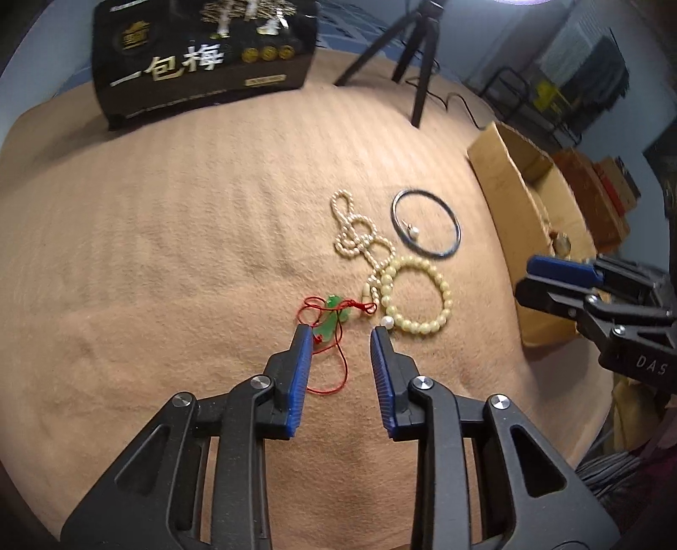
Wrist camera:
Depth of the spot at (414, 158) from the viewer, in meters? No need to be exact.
0.26 m.
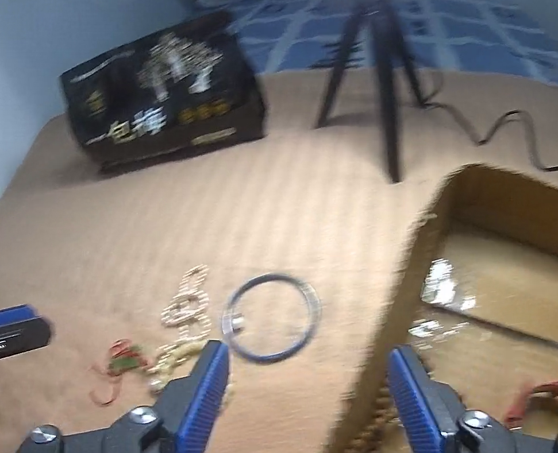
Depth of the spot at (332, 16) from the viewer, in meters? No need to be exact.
0.69 m.
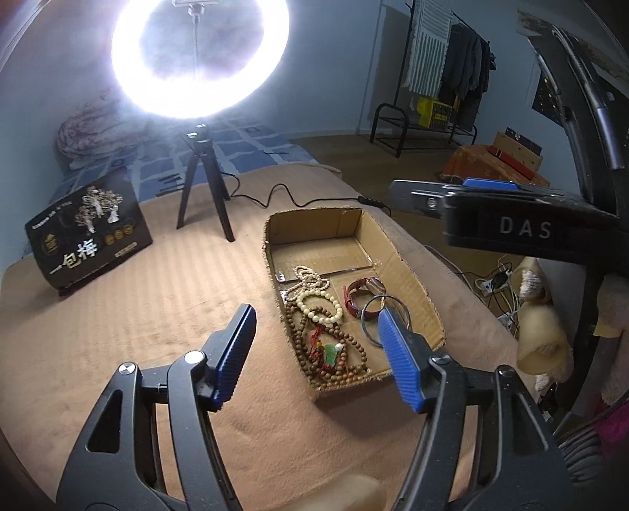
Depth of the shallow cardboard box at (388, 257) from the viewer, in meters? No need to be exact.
0.35 m.
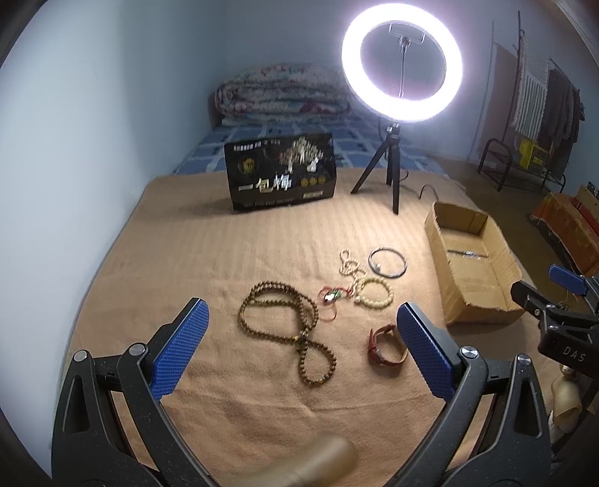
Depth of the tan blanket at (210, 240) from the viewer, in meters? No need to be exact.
0.43 m.
